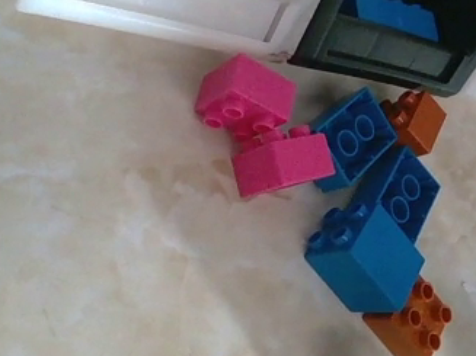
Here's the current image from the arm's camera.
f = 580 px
Input: To spot the blue lego located at [358, 253] near the end of an edge-to-edge sweep of the photo, should the sweep begin at the right or left edge?
1: left
2: right
Output: 1
Input: Where should a robot be, left or right of the blue lego located at [358, 253], to push it away from the side edge of the picture it's nearest?
1: left
2: right
Output: 2
